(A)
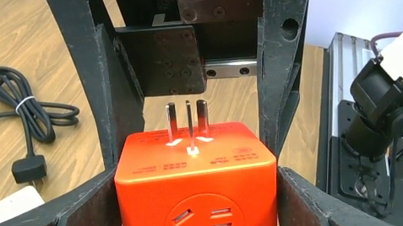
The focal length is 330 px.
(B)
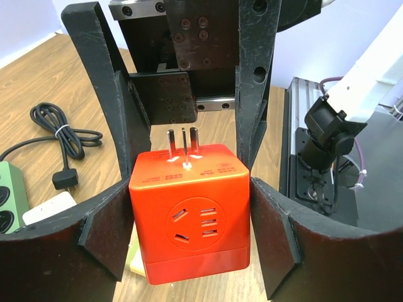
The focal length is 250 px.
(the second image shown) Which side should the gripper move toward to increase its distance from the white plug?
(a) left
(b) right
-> b
